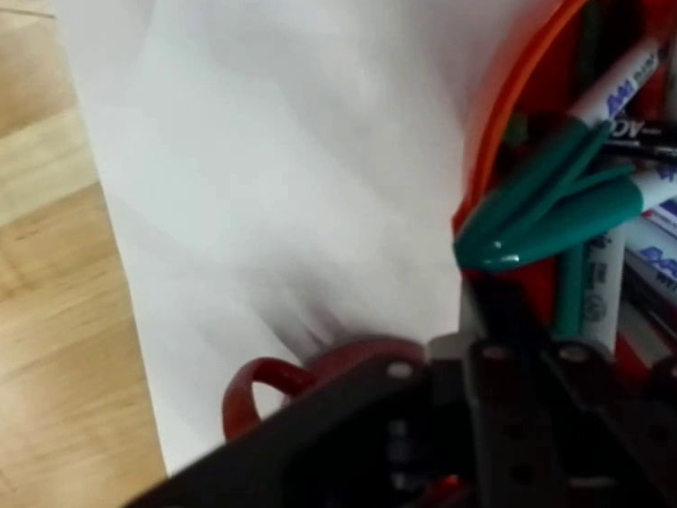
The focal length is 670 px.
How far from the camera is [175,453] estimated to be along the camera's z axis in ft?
0.96

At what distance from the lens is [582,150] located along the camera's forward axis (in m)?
0.16

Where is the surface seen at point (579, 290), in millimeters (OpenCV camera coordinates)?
(62, 10, 170)

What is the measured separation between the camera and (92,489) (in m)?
0.30

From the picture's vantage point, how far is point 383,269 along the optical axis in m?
0.26

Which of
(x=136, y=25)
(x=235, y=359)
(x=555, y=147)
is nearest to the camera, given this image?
(x=555, y=147)

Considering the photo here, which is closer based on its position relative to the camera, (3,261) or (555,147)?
(555,147)

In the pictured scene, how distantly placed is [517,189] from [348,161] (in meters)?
0.09

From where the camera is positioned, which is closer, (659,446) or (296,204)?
(659,446)

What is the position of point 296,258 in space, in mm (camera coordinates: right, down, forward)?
(-16, 2, 254)

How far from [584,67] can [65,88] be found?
0.548 ft

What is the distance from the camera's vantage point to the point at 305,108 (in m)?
0.23

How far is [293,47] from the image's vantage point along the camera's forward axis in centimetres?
22.1

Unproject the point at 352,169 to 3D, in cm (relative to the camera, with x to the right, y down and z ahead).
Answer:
(0.5, -3.0, 23.9)

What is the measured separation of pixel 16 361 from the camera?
0.893 feet

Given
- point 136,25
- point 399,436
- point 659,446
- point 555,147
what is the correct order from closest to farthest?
point 659,446, point 399,436, point 555,147, point 136,25

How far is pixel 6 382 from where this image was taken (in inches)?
10.88

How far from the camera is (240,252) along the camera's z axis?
25.3 centimetres

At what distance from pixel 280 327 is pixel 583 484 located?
0.18 m

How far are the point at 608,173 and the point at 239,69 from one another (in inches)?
4.88

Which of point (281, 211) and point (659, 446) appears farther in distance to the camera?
point (281, 211)

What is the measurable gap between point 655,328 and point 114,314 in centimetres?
19.3

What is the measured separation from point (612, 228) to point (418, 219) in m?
0.09
